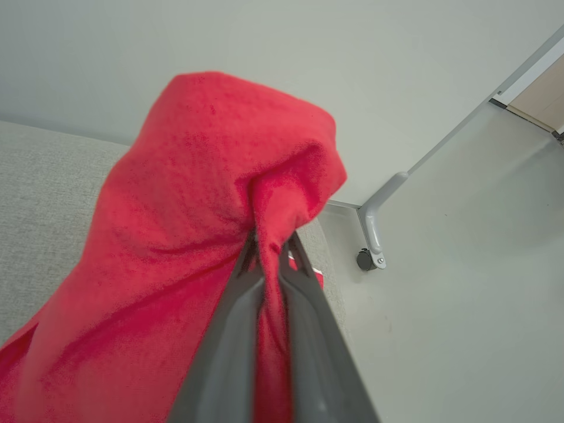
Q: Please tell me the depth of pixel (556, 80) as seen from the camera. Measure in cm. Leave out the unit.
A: 266.1
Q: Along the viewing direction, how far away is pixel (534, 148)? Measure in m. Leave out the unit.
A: 2.680
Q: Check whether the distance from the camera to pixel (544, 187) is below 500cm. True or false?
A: true
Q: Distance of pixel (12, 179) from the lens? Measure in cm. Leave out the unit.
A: 21.9
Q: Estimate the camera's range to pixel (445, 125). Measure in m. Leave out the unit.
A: 0.685
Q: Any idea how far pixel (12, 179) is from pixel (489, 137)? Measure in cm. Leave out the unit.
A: 283.0
